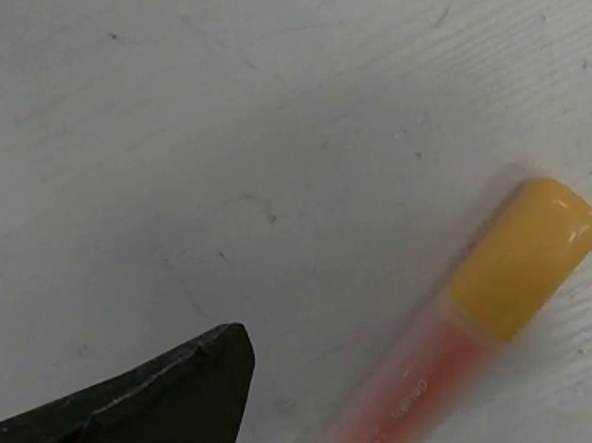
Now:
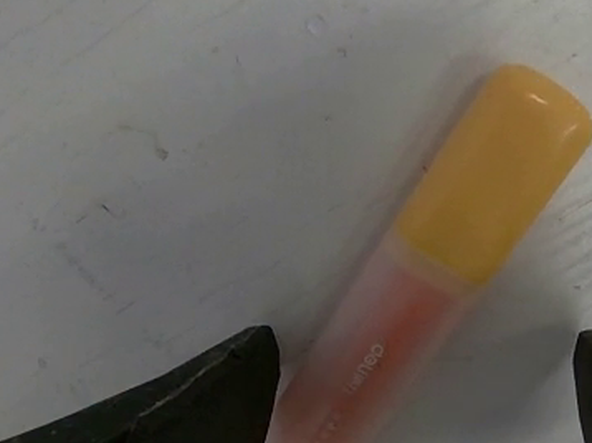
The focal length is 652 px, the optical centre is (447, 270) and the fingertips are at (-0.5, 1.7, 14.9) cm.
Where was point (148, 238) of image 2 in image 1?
[250, 281]
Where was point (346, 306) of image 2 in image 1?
[399, 348]
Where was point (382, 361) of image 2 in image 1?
[425, 393]
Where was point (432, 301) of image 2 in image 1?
[468, 350]
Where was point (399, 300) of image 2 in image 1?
[442, 346]
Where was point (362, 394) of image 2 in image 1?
[406, 419]
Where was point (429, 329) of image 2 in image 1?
[463, 372]
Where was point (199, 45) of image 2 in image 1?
[312, 141]
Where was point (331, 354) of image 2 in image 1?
[383, 385]
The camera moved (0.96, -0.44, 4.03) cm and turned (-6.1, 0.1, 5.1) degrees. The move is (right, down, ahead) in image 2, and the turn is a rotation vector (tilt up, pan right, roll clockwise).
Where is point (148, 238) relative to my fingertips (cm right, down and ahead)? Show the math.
Same point in image 1: (250, 281)
Lens distortion: small
Corrected for the turn = (250, 281) rotated by (6.1, -0.1, -5.1) degrees = (247, 229)
Disparity in x = 247 − 148 = 99 px
Pixels from centre = 247 − 447 = -200 px
Depth = (focal length × move right − pixels from centre × move ahead) / disparity = (652 × 0.96 − (-200) × 4.03) / 99 = (625.92 − (-806)) / 99 = 1431.92 / 99 = 14.5 cm
Right of the camera = (x − centre x) × depth / focal length = (148 − 447) × 14.5 / 652 = -6.6 cm
Down from the camera = (y − centre y) × depth / focal length = (238 − 270) × 14.5 / 652 = -0.7 cm
Offset = (right, down, depth) − fingertips = (-6.6, -0.7, 14.5) − (-0.5, 1.7, 14.9) = (-6.1, -2.4, -0.4) cm
If I closed now, would that point be between the fingertips? no
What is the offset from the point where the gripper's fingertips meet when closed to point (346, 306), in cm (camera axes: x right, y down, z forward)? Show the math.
Same point in image 1: (399, 348)
Lens distortion: small
Corrected for the turn = (399, 348) rotated by (6.1, -0.1, -5.1) degrees = (402, 282)
Disparity in x = 402 − 346 = 56 px
Pixels from centre = 402 − 447 = -45 px
Depth = (focal length × move right − pixels from centre × move ahead) / disparity = (652 × 0.96 − (-45) × 4.03) / 56 = (625.92 − (-181.35)) / 56 = 807.27 / 56 = 14.4 cm
Right of the camera = (x − centre x) × depth / focal length = (346 − 447) × 14.4 / 652 = -2.2 cm
Down from the camera = (y − centre y) × depth / focal length = (306 − 270) × 14.4 / 652 = 0.8 cm
Offset = (right, down, depth) − fingertips = (-2.2, 0.8, 14.4) − (-0.5, 1.7, 14.9) = (-1.7, -0.9, -0.5) cm
If I closed now, would that point be between the fingertips? yes
